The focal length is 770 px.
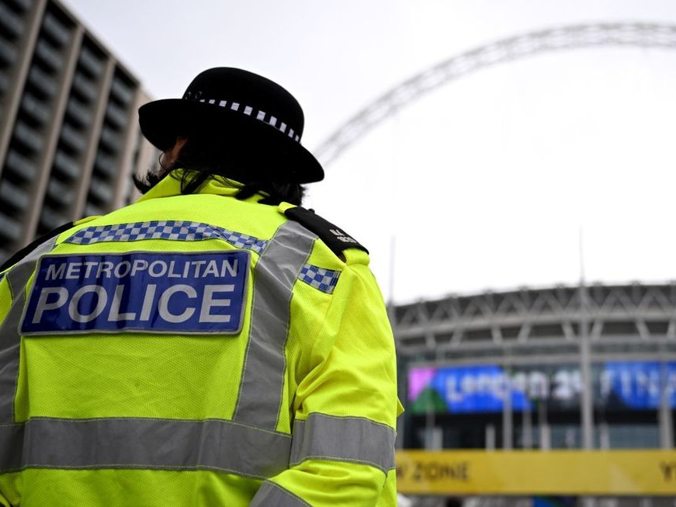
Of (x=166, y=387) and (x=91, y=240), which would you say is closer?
(x=166, y=387)

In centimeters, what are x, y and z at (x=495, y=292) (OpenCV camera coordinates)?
(1032, 254, 5009)

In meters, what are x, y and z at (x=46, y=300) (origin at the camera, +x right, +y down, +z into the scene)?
(-0.66, 0.11, 1.75)

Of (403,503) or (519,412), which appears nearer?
(403,503)

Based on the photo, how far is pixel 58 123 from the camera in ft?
186

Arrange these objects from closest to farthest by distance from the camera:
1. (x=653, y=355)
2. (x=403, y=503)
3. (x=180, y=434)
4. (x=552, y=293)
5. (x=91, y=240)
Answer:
(x=180, y=434)
(x=91, y=240)
(x=403, y=503)
(x=653, y=355)
(x=552, y=293)

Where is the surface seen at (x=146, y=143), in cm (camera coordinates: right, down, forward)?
(-1656, -953, 6672)

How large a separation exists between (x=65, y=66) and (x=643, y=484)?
52.9 metres

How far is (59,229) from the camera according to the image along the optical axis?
2080 millimetres

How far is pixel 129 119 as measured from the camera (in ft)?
209

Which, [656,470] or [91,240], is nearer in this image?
[91,240]

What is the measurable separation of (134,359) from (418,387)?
136 feet

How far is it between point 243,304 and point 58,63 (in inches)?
2401

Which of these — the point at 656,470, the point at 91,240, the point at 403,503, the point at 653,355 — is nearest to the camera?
the point at 91,240

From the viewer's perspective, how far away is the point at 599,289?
4697 centimetres

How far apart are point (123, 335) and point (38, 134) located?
2291 inches

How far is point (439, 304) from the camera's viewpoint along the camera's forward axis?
52.3 m

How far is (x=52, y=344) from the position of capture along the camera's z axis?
5.54 ft

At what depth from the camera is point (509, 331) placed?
4942cm

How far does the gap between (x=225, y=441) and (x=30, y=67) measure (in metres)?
59.6

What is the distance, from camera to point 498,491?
17.4 metres

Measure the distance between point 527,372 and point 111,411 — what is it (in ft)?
135

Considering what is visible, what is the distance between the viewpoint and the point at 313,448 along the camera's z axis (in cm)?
145
